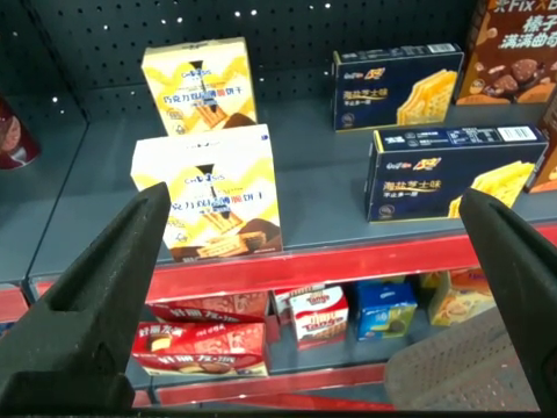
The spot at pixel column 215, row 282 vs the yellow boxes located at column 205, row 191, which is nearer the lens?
The yellow boxes located at column 205, row 191 is nearer.
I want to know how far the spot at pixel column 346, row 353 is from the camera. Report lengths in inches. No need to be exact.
That's 29in.
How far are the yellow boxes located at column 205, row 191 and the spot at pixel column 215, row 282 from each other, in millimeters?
Around 131mm.
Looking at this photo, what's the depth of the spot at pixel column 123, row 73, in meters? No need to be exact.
Looks like 0.54m.
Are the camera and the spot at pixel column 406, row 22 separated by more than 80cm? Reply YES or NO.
NO
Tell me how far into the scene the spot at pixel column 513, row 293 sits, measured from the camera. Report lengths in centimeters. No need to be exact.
The depth is 9cm.
